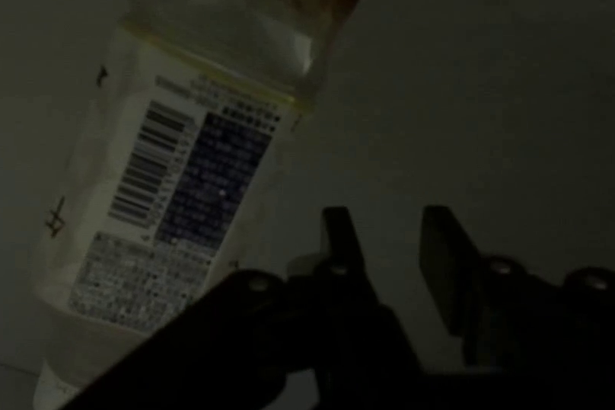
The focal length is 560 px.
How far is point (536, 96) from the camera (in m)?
0.377
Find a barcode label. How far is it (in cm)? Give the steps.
Pixel: (156, 158)
Endpoints: (131, 224), (174, 110)
Apparent span = √((174 - 131)² + (224 - 110)²) = 122 px
Real span ≈ 3.5 cm
Depth = focal length · real span / apparent span = 560 · 3.5 / 122 = 16.1 cm
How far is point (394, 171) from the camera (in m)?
0.380
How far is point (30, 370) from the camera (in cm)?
38.4
